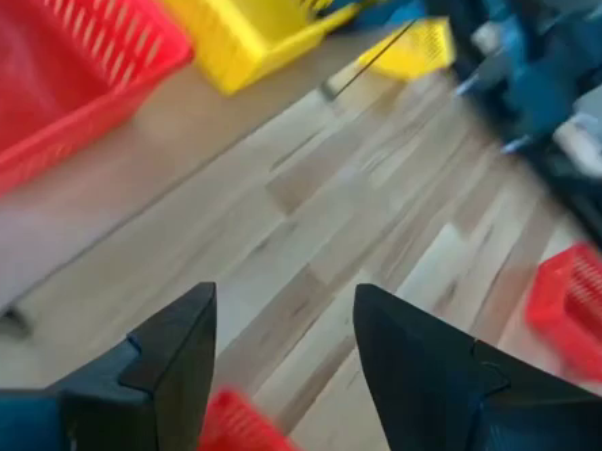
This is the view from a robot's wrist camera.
[request] Which of these is closer to the viewer: pixel (x=340, y=373) or pixel (x=39, y=320)?
[reply] pixel (x=39, y=320)
[request] Distance of pixel (x=351, y=401) from the lens?
[reply] 39.9 centimetres
[request] What's the length of the vector from pixel (x=351, y=401) to pixel (x=76, y=308)?
[reply] 24.9 centimetres
[request] Which has the lower depth value, pixel (x=468, y=444) or pixel (x=76, y=308)?
[reply] pixel (x=468, y=444)
[request] Give the depth of pixel (x=336, y=34) relative to the camera.
[reply] 31.7 centimetres
